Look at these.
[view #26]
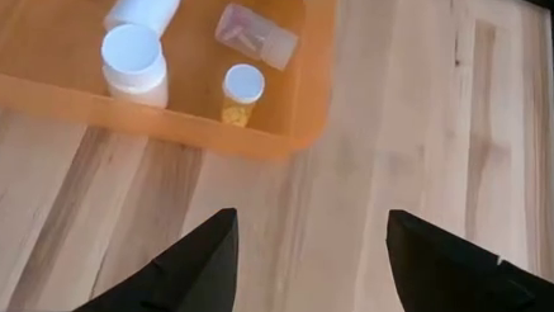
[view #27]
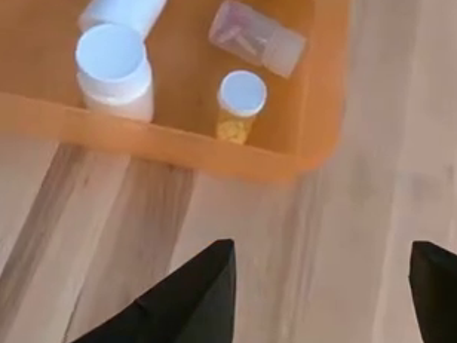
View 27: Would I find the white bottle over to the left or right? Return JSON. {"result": "left"}
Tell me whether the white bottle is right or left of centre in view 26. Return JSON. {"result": "left"}
